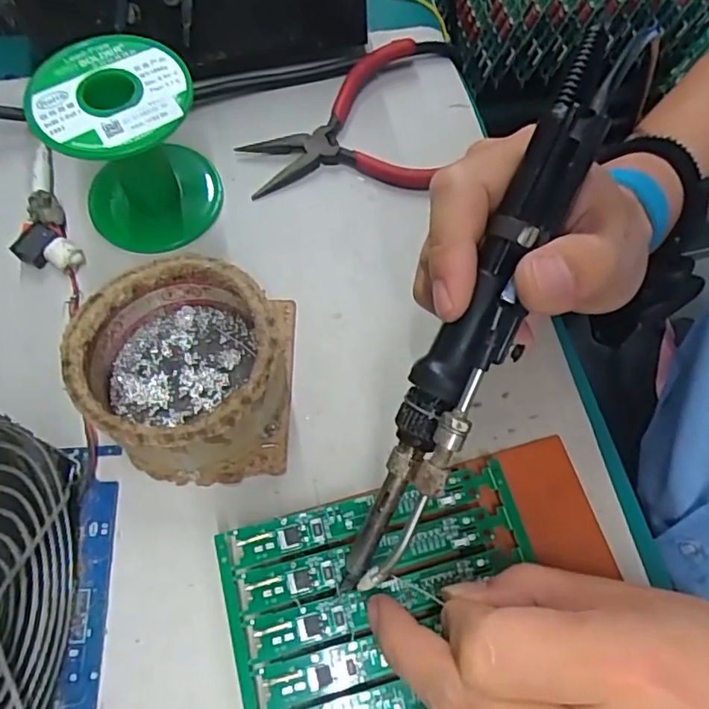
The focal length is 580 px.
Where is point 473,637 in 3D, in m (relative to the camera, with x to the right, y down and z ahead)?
(0.034, 0.080, 0.163)

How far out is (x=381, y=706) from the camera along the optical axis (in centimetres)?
20.9

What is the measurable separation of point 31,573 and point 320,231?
20.0cm

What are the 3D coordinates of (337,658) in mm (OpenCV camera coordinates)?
(-6, 113, 215)

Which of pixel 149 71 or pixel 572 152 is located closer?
pixel 572 152

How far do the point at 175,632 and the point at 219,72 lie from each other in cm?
29.6

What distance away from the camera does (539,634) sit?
0.529 ft

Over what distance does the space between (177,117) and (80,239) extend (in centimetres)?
9.8

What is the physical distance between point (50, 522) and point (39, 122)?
0.532 ft

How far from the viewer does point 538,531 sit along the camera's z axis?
9.69 inches

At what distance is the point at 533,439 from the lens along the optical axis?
0.859 ft

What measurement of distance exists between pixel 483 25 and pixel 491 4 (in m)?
0.037

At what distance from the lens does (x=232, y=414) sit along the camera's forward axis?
0.728 feet

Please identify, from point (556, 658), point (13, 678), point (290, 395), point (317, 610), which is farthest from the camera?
point (290, 395)

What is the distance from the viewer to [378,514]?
21.5cm

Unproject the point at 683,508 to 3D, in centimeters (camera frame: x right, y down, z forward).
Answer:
(20.6, 9.7, 36.3)

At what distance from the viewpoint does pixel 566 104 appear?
0.190 metres

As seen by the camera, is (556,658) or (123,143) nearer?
(556,658)

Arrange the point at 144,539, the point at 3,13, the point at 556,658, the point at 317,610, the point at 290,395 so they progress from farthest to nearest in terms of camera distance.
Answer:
the point at 3,13
the point at 290,395
the point at 144,539
the point at 317,610
the point at 556,658

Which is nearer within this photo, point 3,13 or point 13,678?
point 13,678

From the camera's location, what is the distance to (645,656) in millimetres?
157

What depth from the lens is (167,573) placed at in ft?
0.782

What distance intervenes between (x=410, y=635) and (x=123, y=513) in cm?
13.2
